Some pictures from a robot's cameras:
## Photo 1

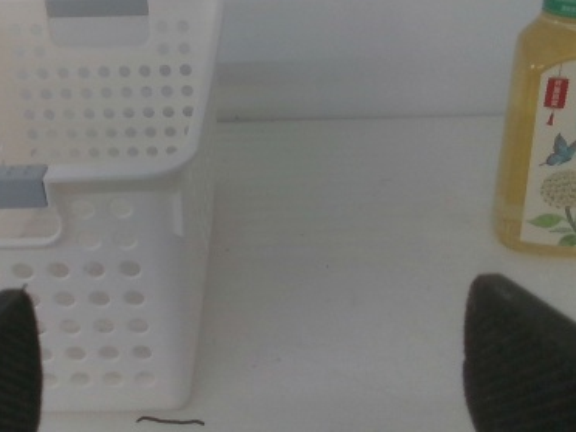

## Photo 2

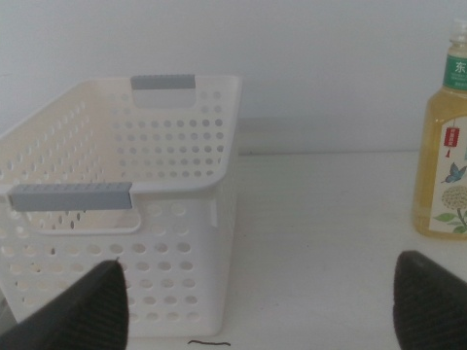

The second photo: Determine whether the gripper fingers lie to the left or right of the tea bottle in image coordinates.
left
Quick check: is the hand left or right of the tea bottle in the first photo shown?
left
